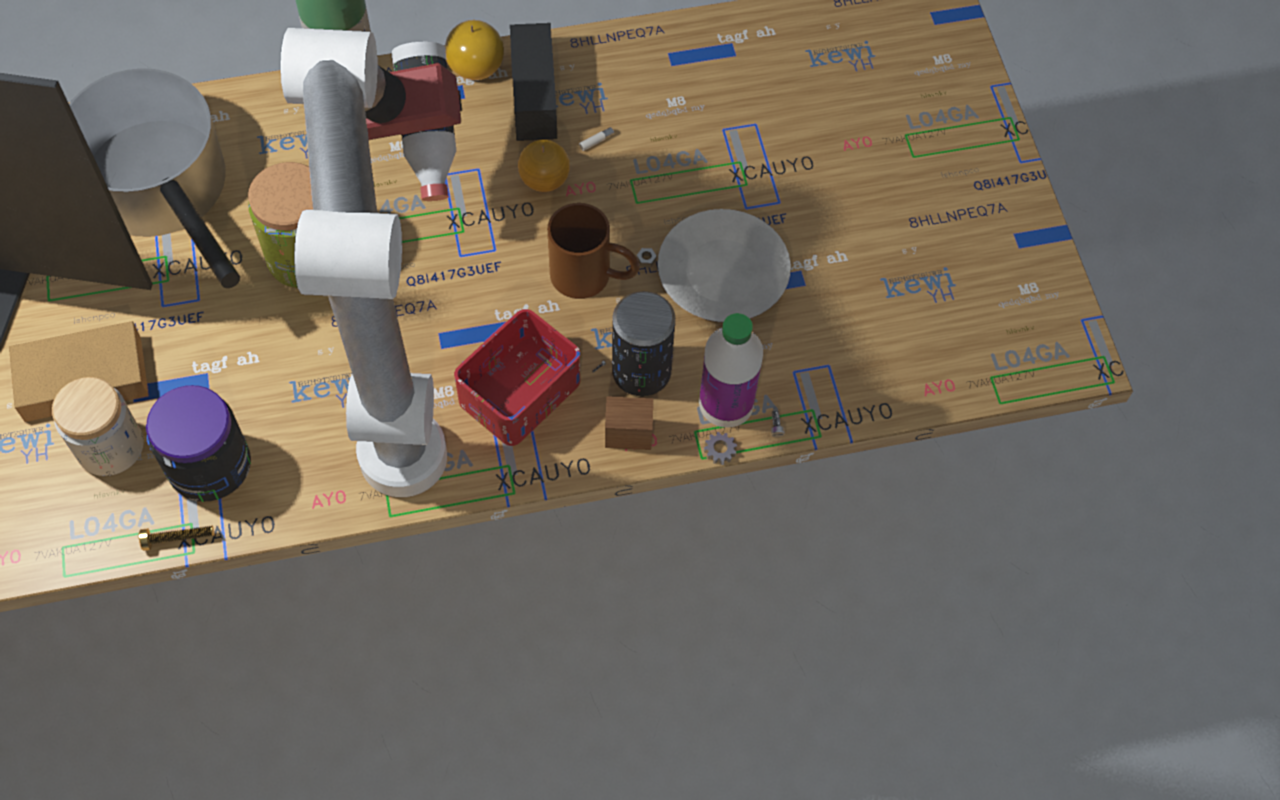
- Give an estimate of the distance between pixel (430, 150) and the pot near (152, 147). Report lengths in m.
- Approx. 0.39 m.
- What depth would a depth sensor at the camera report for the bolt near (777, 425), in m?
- Approx. 1.77 m.
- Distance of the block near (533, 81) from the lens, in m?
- Approx. 1.92 m.
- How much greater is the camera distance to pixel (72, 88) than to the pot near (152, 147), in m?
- Approx. 0.85 m.
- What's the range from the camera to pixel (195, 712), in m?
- Approx. 2.29 m.
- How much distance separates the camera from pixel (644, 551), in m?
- Approx. 2.41 m.
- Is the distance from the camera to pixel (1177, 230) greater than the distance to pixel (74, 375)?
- Yes.
